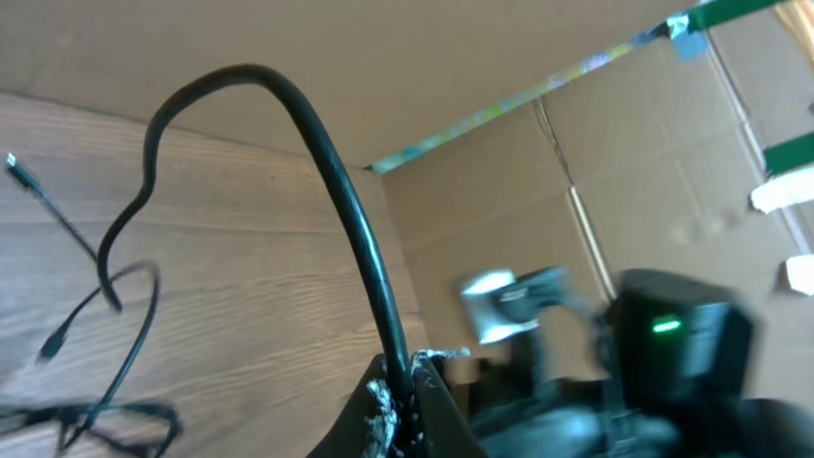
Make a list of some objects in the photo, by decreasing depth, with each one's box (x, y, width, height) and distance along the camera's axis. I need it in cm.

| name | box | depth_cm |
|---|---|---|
| brown cardboard panel | [383, 104, 186, 145] | 94.7 |
| brown cardboard panel | [406, 193, 196, 184] | 90.2 |
| brown cardboard panel | [543, 39, 195, 144] | 80.4 |
| brown cardboard panel | [711, 9, 103, 139] | 70.1 |
| brown cardboard panel | [0, 0, 693, 165] | 68.4 |
| black USB cable | [0, 154, 182, 304] | 42.6 |

